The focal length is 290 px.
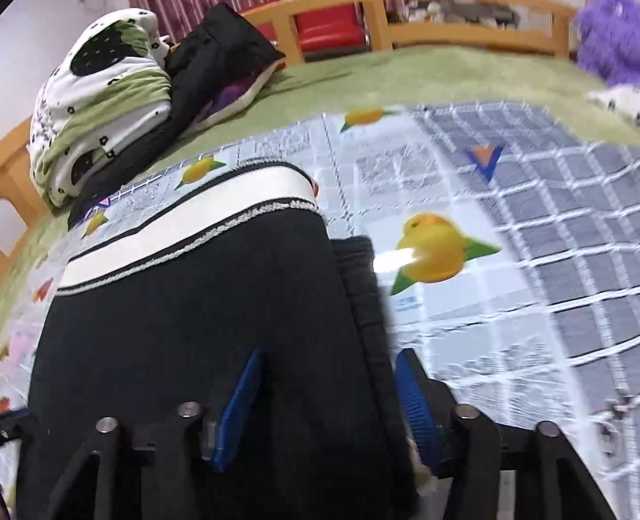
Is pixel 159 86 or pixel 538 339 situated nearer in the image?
pixel 538 339

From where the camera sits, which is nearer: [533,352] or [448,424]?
[448,424]

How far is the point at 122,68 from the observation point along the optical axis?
1.457ft

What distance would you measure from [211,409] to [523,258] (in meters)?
0.206

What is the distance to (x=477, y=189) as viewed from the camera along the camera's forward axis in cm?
22.7

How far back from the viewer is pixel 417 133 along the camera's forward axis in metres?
0.311

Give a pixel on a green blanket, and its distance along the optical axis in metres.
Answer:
(420, 73), 0.532 metres

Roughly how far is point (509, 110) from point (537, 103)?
4.35 inches

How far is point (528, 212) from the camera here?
19.4 cm

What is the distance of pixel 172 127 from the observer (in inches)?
21.18

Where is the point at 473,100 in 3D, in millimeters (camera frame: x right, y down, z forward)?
(242, -261, 379)

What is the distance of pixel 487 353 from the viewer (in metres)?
0.140

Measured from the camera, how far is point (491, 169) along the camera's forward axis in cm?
23.5

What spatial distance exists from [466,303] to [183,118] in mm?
639

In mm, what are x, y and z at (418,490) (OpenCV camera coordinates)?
(46, 107, 101)

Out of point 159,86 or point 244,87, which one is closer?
point 159,86

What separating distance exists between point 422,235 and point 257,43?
0.676 meters

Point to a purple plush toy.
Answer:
(620, 39)

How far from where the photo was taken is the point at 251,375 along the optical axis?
0.102m
